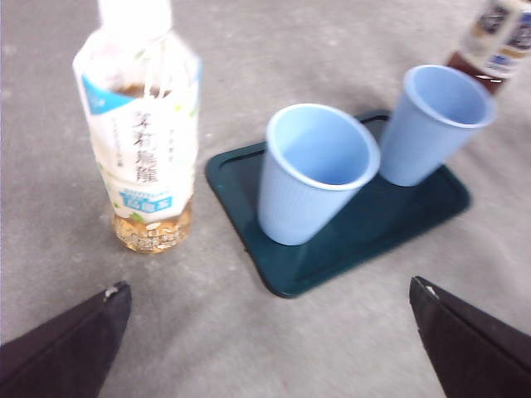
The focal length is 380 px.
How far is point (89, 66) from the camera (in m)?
0.19
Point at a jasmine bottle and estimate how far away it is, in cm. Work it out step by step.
Pixel: (146, 133)
Edge pixels: (88, 126), (197, 126)
Size in the image = 197 - 88 = 109 px
Physical size: about 6.0 cm
Depth = focal length * physical size / size in the image = 380 * 6.0 / 109 = 20.9 cm
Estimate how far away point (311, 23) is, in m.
0.58
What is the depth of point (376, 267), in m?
0.36
